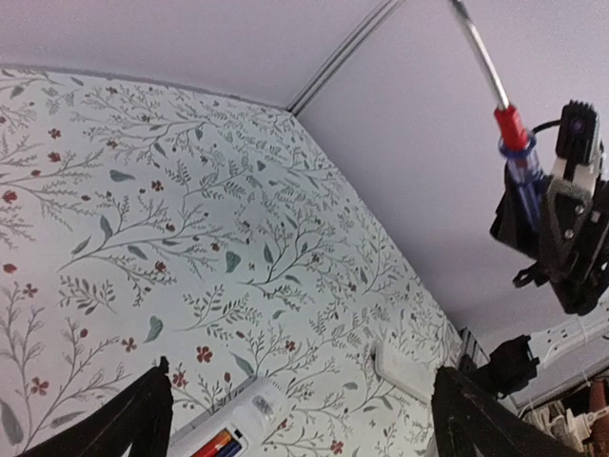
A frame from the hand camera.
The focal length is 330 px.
If pixel rows were numbered from the bottom of the photo upward, which of the screwdriver near (519, 143) or the white remote control near (404, 373) would sit on a lower-numbered row?
A) the white remote control
B) the screwdriver
A
If the camera were rotated 180 degrees about its viewing axis, would the screwdriver near (519, 143) appear to the right of the gripper?
A) yes
B) no
B
To crop the screwdriver near (519, 143) out of the photo while keeping the white remote control near (404, 373), which edge should you trim from: bottom or top?
A) bottom
B) top
B
Suppose a sound pulse were emitted from the camera. Which would it hit later, the screwdriver near (519, 143) or the white remote control near (404, 373)?
A) the white remote control
B) the screwdriver
A
If the photo were mistakenly rotated 180 degrees and then flipped top-to-bottom, which side of centre would the white remote control near (404, 373) be on, left or right?
A) right
B) left
B
